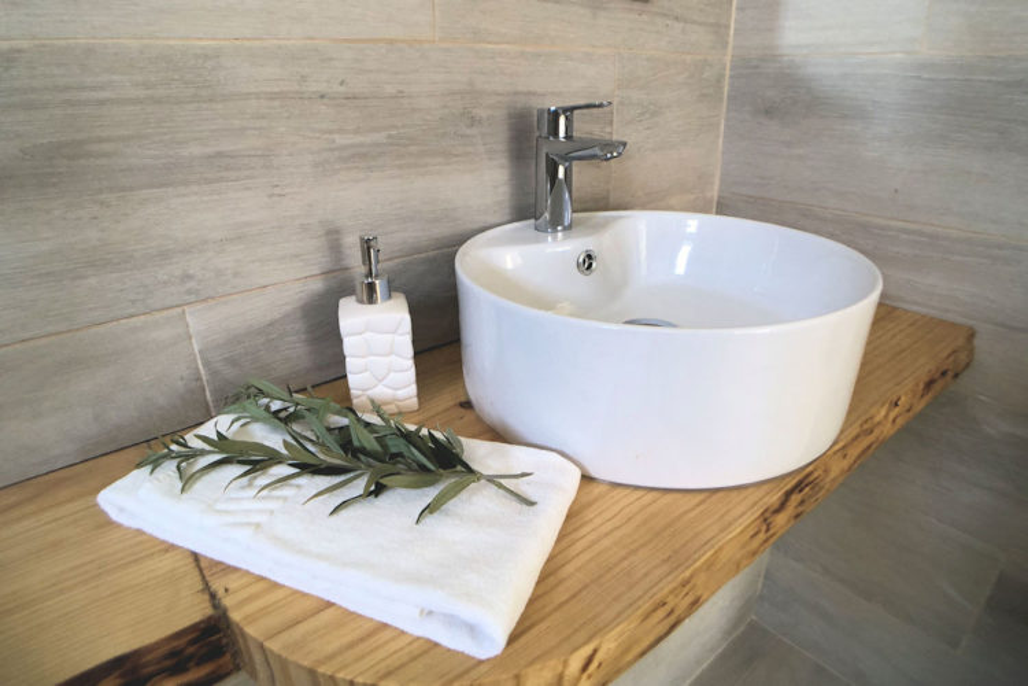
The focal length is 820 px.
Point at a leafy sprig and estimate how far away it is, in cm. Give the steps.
Position in the image: (332, 449)
Opposite edges: (162, 438), (529, 474)
Size in pixels = √((529 - 162)² + (474 - 438)²) = 369 px
True size ≈ 30.4 cm
Depth = focal length · true size / size in pixels = 820 · 30.4 / 369 = 67.6 cm
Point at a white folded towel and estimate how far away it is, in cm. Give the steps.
Position in the image: (369, 535)
Opposite edges: (98, 498), (546, 556)
Size in pixels = √((546 - 98)² + (556 - 498)²) = 452 px
True size ≈ 33.5 cm
Depth = focal length · true size / size in pixels = 820 · 33.5 / 452 = 60.8 cm
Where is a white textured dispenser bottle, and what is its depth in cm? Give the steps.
Position in the image: (377, 340)
Opposite edges: (363, 236), (388, 412)
Size in pixels = √((388 - 363)² + (412 - 236)²) = 178 px
True size ≈ 16.9 cm
Depth = focal length · true size / size in pixels = 820 · 16.9 / 178 = 77.9 cm
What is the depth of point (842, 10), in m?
1.059
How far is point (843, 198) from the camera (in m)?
1.117
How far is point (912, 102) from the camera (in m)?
1.015
